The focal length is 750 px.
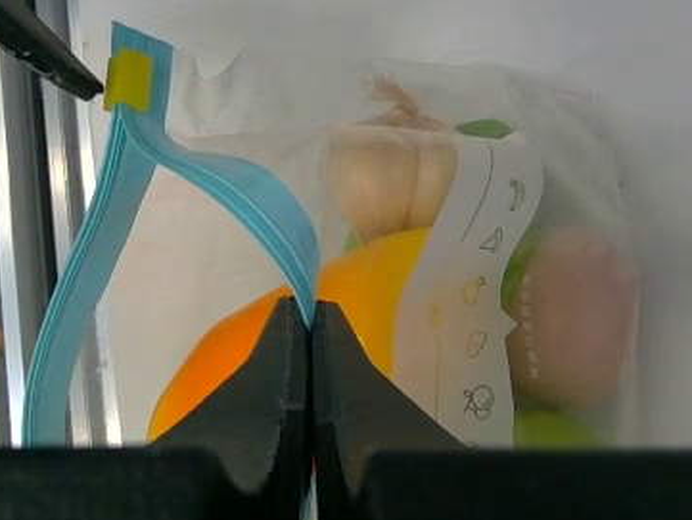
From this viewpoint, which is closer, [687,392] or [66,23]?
[687,392]

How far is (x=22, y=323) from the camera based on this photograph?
13.10 inches

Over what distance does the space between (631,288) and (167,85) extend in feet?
0.562

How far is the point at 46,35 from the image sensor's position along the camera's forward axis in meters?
0.175

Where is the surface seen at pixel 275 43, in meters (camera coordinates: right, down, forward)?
(-0.030, -0.092, 0.314)

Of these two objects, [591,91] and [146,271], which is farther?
[146,271]

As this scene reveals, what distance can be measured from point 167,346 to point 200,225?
53 millimetres

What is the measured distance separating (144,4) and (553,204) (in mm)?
200

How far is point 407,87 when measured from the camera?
0.299m

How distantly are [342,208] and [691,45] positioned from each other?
0.489 ft

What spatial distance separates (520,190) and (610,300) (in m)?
0.062

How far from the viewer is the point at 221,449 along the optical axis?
0.078m

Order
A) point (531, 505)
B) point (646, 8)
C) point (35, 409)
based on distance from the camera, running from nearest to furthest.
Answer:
point (531, 505), point (35, 409), point (646, 8)

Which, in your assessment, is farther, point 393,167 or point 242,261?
point 242,261

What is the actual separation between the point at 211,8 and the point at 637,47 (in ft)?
0.577

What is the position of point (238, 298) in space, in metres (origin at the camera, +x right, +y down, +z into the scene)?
(-0.044, 0.015, 0.310)

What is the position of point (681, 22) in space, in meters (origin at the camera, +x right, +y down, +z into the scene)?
(0.124, -0.088, 0.276)

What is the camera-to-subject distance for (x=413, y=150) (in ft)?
0.740

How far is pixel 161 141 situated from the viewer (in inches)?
6.76

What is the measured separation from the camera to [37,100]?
35.0 cm

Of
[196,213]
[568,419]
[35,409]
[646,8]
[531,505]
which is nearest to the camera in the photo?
[531,505]

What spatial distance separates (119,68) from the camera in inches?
6.83

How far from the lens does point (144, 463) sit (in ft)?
0.112
